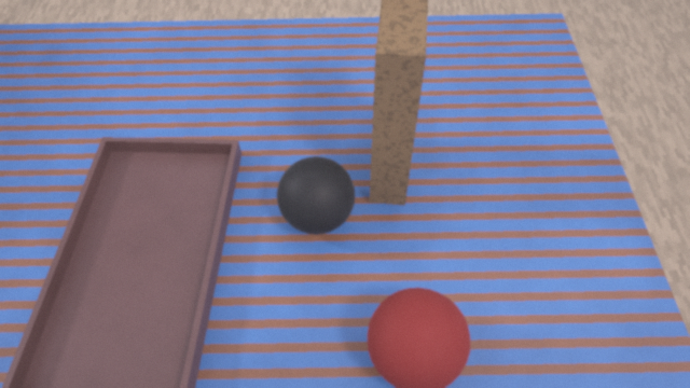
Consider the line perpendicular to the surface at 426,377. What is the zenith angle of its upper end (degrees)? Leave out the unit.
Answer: 62
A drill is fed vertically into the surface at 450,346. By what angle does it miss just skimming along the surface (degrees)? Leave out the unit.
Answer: 51
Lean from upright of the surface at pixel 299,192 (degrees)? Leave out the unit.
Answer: 54
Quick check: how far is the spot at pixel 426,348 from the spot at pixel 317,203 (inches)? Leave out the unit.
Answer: 3
